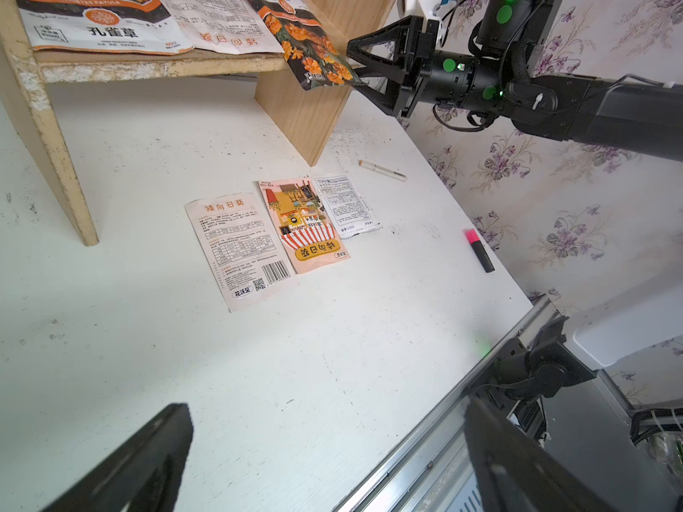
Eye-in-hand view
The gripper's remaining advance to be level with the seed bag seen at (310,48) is 35.8 centimetres.
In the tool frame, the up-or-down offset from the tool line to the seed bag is 13.8 centimetres up.
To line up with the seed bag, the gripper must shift left.
